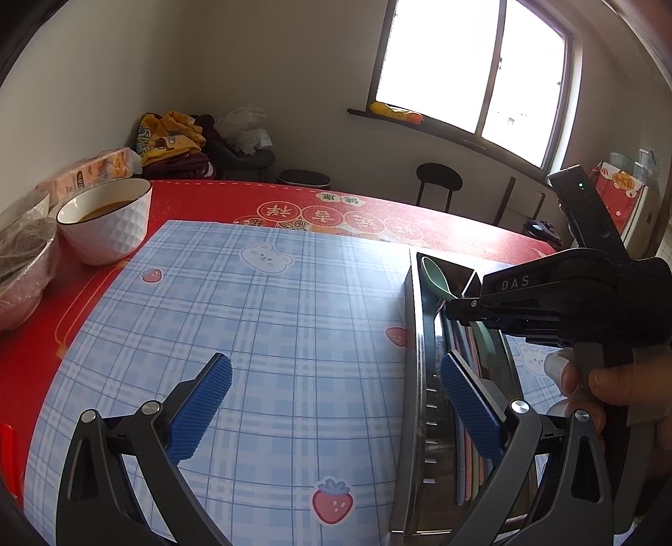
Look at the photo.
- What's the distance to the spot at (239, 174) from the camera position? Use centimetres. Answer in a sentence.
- The picture puts the spot at (239, 174) at a depth of 101.0 cm.
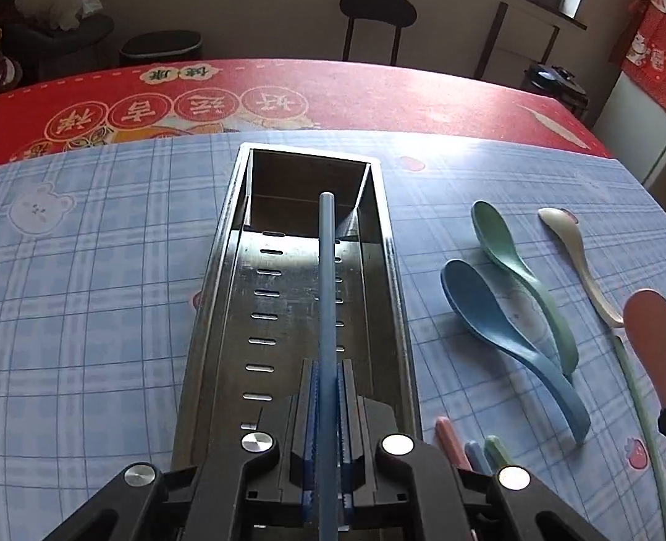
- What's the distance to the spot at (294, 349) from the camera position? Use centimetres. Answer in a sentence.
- The picture puts the spot at (294, 349) at a depth of 20.0 cm.
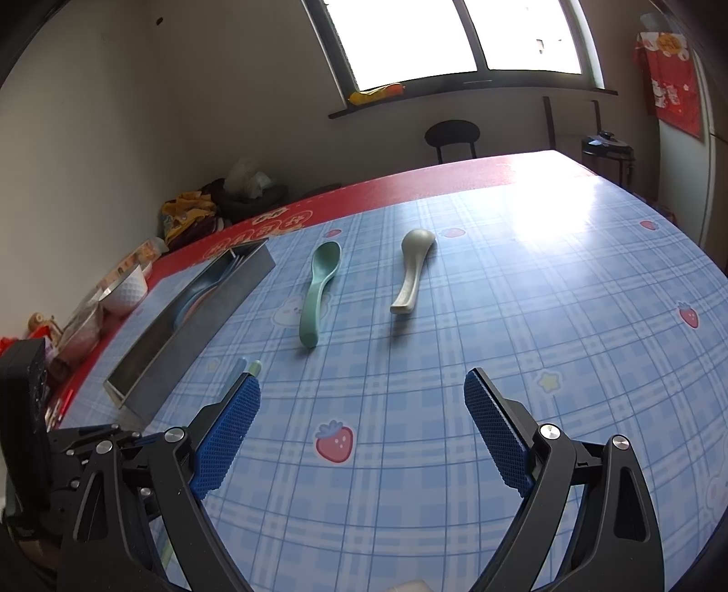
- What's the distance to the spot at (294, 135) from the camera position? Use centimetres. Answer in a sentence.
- The picture puts the spot at (294, 135) at a depth of 115.6 cm.
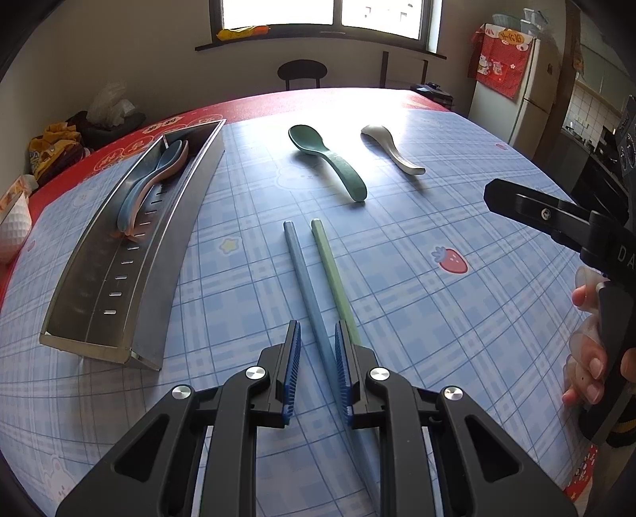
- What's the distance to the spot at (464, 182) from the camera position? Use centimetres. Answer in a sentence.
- The picture puts the spot at (464, 182) at a depth of 24.0 cm.
